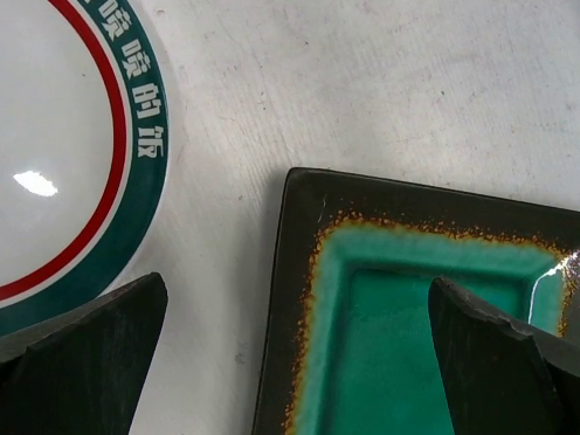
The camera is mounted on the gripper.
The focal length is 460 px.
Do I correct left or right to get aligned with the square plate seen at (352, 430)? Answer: Right
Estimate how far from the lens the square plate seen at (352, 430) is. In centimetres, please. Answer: Roughly 25.4 cm
